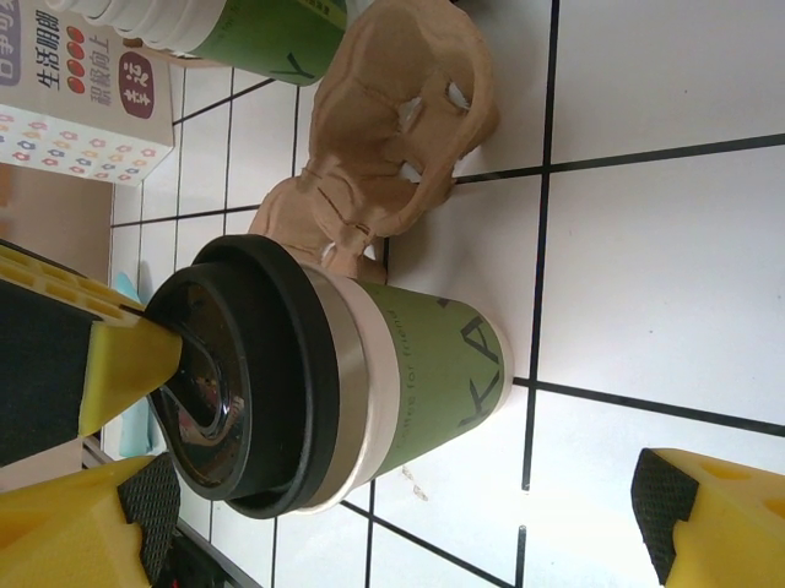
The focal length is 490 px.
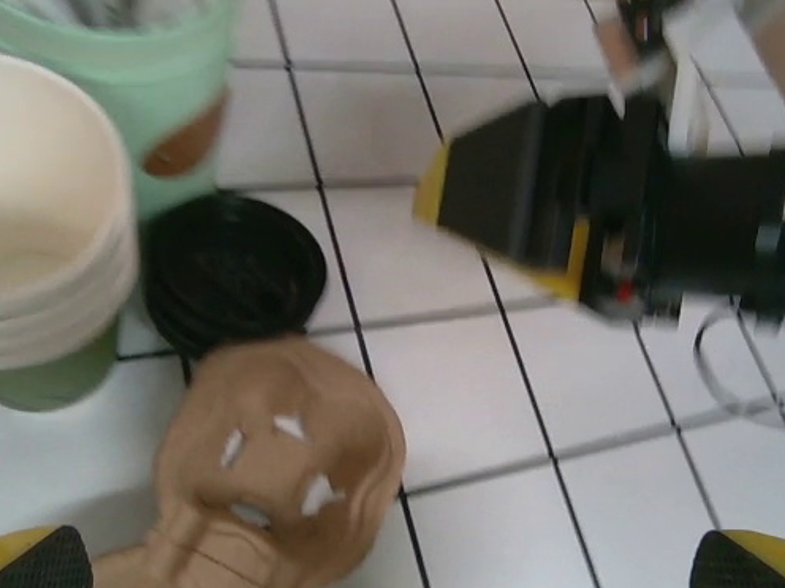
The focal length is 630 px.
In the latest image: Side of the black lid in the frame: left.
